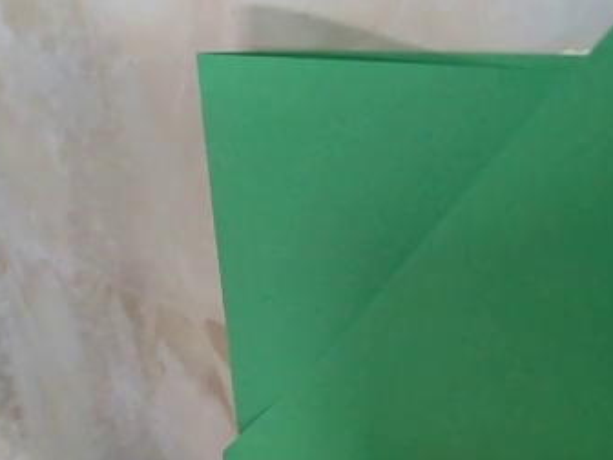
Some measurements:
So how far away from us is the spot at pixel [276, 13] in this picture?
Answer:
About 0.093 meters.
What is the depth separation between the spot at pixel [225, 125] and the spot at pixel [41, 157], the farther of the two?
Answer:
About 0.074 meters.
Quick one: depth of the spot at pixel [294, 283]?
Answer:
About 0.097 meters.
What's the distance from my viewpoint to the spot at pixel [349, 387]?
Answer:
About 0.091 meters.
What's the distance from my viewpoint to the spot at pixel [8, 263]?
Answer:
About 0.218 meters.
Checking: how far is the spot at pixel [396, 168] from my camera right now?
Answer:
About 0.078 meters.
